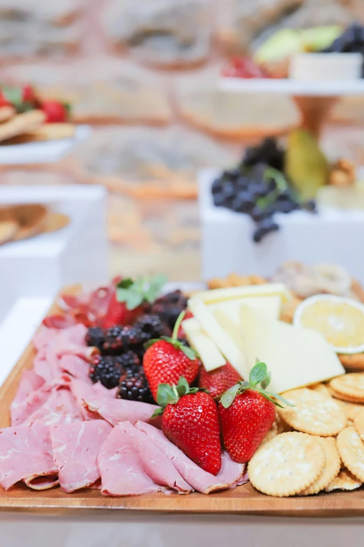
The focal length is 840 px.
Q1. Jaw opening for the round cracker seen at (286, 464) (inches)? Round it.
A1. The true width of the round cracker seen at (286, 464) is 2 inches.

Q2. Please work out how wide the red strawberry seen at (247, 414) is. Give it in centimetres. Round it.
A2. The red strawberry seen at (247, 414) is roughly 4 centimetres across.

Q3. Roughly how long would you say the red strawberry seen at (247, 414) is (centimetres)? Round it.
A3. Lengthwise, the red strawberry seen at (247, 414) comes in at around 7 centimetres.

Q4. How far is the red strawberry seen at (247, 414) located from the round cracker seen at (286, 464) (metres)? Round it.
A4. The distance separating the red strawberry seen at (247, 414) and the round cracker seen at (286, 464) is roughly 0.04 metres.

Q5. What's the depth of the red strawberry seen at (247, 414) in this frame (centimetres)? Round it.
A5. The estimated depth of the red strawberry seen at (247, 414) from the camera is 53 centimetres.

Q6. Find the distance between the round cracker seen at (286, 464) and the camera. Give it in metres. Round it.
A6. The distance between the lens and the round cracker seen at (286, 464) is 0.52 metres.

